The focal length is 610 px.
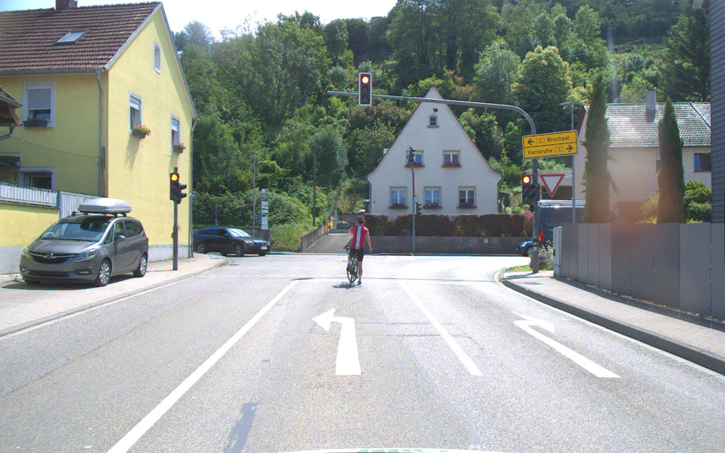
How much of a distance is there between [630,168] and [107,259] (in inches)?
1579

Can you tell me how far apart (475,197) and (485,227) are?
228 inches

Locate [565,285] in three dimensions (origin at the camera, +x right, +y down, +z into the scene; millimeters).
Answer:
(4607, 1408, 14250)

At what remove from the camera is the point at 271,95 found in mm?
77215

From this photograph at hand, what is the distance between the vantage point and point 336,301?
11.8m

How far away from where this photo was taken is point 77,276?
45.4 ft

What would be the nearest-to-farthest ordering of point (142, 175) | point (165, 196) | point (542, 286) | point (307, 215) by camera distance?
1. point (542, 286)
2. point (142, 175)
3. point (165, 196)
4. point (307, 215)

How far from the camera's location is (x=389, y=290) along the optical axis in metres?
13.9

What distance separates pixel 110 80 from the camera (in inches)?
789

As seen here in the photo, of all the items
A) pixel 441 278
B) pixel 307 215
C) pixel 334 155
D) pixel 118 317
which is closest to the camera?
pixel 118 317

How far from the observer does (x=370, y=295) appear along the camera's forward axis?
13.0m

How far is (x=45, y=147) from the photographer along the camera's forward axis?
20176 mm

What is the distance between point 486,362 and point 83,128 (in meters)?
17.6

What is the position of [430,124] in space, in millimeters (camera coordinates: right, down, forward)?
(4708, -7057, 46067)

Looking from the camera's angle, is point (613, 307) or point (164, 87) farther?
point (164, 87)

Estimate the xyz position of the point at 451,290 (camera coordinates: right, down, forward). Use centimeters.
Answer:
(189, 148, 1396)

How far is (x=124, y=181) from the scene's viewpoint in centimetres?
2096

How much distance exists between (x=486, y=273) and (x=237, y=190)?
1237 inches

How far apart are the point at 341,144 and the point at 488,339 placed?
5953 cm

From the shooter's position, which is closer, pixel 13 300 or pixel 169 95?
pixel 13 300

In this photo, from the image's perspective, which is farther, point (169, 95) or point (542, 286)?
point (169, 95)

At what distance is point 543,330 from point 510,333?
641 millimetres

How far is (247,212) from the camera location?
43673 millimetres
